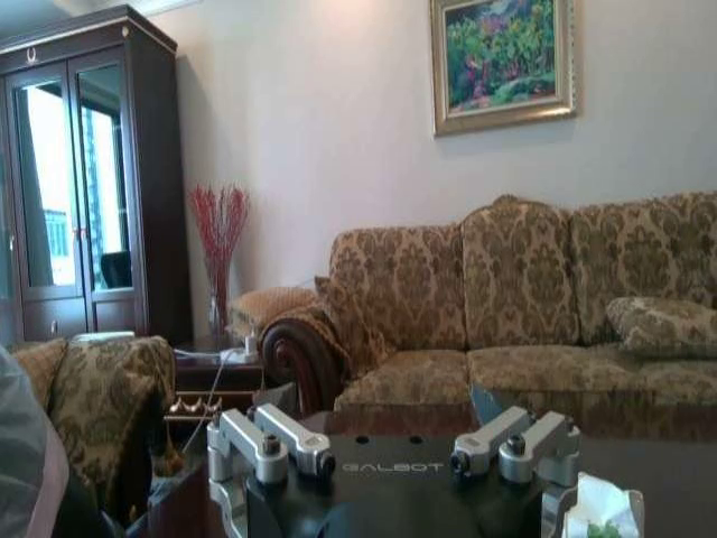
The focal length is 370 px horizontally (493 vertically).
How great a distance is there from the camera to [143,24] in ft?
7.686

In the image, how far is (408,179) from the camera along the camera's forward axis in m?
2.318

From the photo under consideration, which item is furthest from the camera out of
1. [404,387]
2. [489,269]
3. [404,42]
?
[404,42]

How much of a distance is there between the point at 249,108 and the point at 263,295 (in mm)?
1083

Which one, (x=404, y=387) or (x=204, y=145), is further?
(x=204, y=145)

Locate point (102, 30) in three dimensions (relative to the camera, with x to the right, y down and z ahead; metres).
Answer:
(-1.609, -1.131, 2.246)

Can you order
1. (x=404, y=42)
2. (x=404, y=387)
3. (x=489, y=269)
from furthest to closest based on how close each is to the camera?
(x=404, y=42), (x=489, y=269), (x=404, y=387)

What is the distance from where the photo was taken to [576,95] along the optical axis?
2.070 metres

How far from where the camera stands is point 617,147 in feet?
6.696

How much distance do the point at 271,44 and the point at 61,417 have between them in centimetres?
209.8

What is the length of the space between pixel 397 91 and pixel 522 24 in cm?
77.1

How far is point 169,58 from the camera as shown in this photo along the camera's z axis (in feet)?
8.424

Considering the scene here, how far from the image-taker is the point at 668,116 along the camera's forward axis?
78.01 inches

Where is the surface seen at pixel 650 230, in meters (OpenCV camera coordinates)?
(1.376, -0.158, 1.731)

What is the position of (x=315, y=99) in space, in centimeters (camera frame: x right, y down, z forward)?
(-31.3, -87.8, 243.5)

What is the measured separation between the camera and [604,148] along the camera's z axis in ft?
6.752

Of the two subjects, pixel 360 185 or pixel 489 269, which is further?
pixel 360 185

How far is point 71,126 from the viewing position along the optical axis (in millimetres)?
2345

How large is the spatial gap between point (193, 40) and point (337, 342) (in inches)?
84.25

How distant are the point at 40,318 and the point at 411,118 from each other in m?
2.666

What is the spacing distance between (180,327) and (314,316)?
1.423m

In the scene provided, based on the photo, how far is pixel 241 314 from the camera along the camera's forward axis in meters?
2.047

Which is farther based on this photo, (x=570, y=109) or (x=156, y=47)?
(x=156, y=47)
